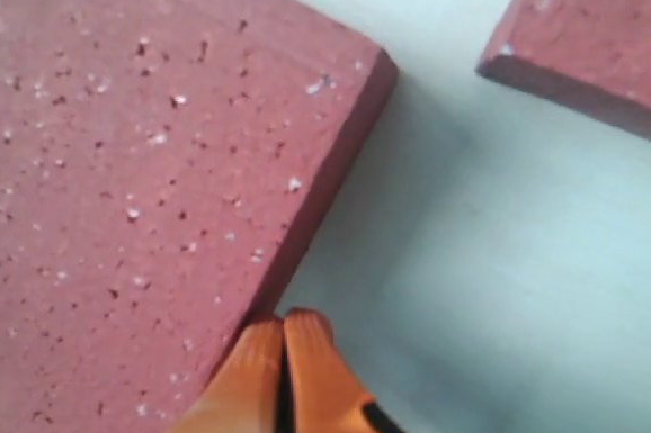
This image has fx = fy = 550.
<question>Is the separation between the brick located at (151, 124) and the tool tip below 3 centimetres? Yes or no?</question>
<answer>no</answer>
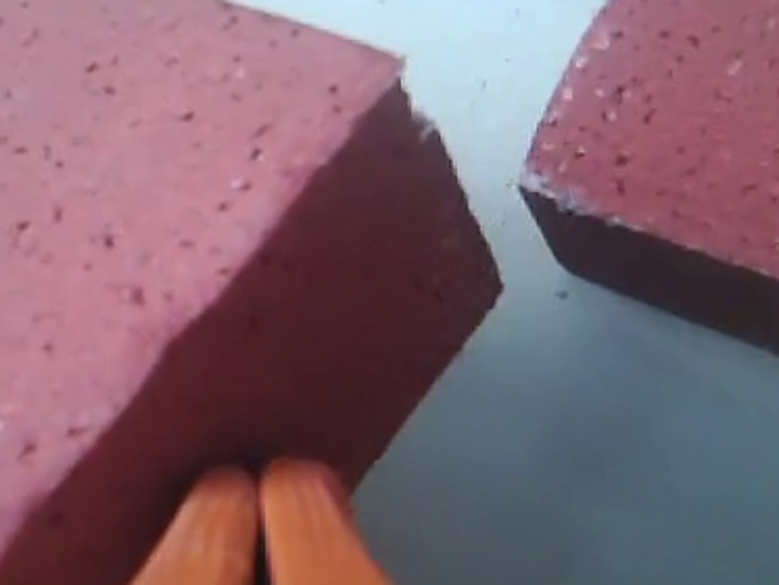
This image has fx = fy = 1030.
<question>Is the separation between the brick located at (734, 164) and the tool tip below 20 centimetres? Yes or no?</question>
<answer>yes</answer>
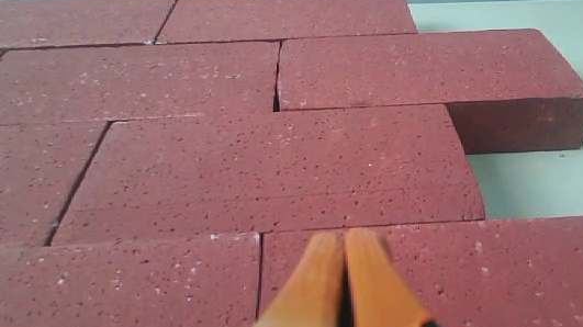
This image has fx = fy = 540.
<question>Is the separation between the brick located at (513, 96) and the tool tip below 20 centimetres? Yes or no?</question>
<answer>no</answer>
